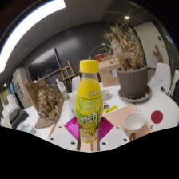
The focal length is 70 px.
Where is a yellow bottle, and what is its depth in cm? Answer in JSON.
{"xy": [89, 102], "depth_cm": 9.8}
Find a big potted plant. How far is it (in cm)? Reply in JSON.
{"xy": [130, 57], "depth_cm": 34.6}
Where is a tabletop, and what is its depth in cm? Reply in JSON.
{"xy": [113, 101], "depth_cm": 49.2}
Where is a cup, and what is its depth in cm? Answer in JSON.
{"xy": [134, 123], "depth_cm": 23.8}
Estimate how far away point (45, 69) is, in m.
2.108
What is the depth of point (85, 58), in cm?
223.6
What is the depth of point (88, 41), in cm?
203.1
